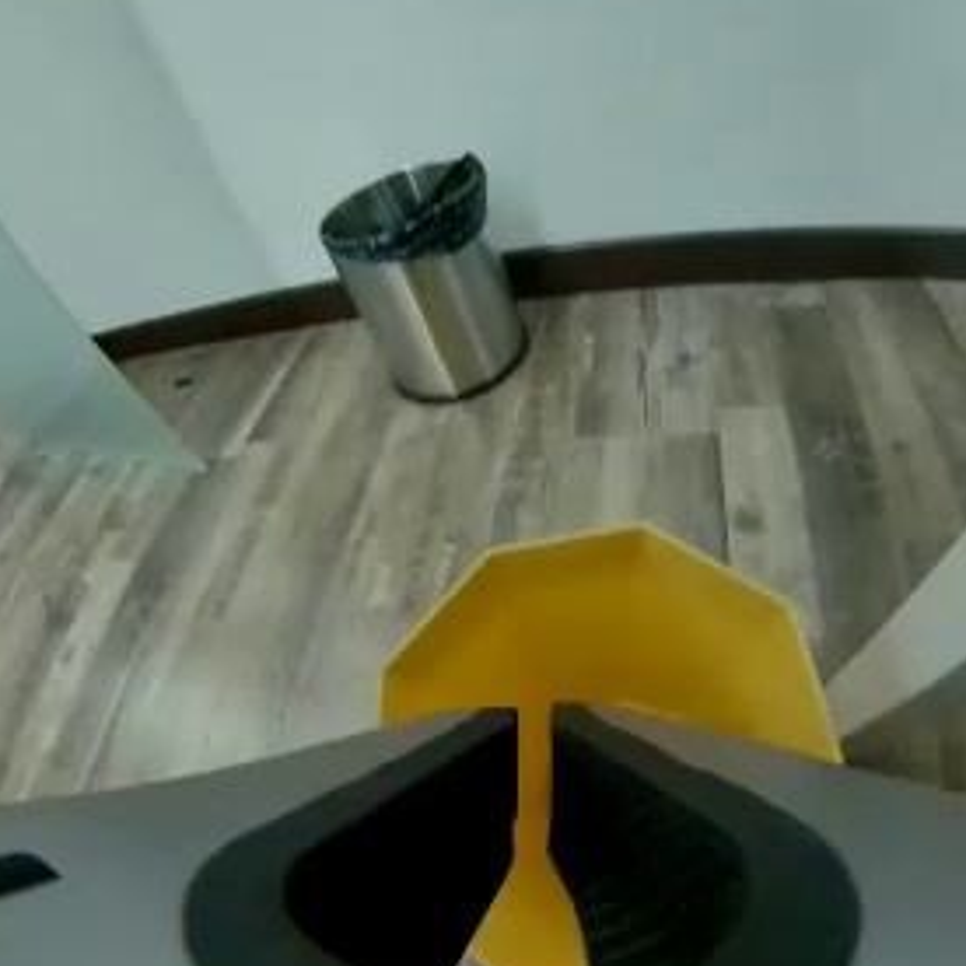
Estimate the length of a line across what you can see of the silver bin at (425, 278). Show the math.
Physical size ≈ 21.2 cm
Opposite edges: (355, 310), (498, 262)
Size in pixels = √((498 − 355)² + (310 − 262)²) = 151 px
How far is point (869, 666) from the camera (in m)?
0.294
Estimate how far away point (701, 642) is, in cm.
31.0
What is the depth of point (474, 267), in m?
0.693
